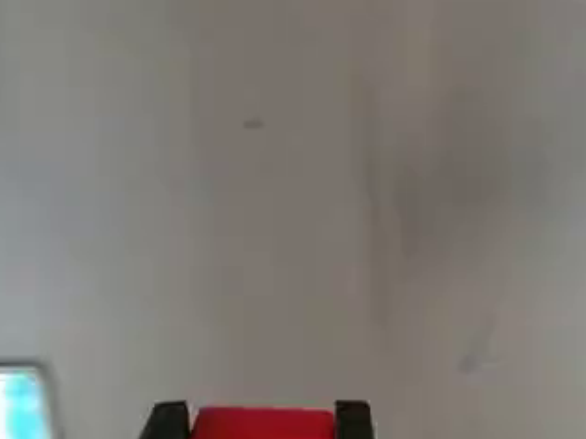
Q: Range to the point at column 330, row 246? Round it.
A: 22 cm
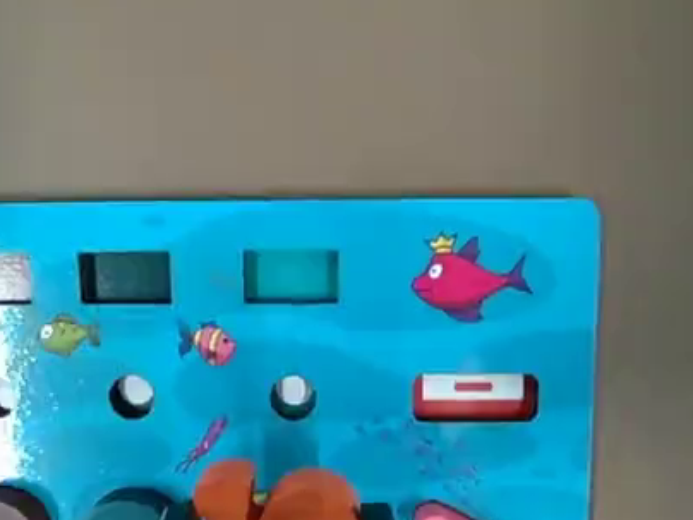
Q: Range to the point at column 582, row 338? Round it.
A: 18 cm
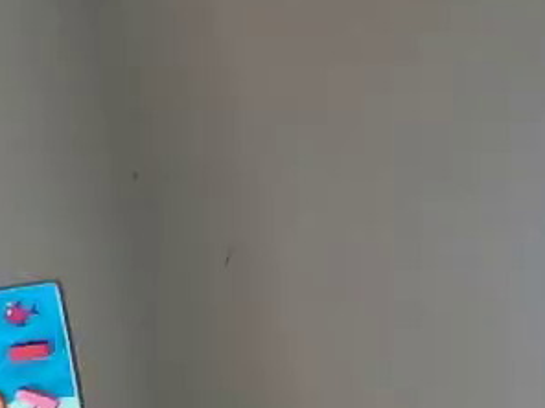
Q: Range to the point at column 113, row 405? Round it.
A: 59 cm
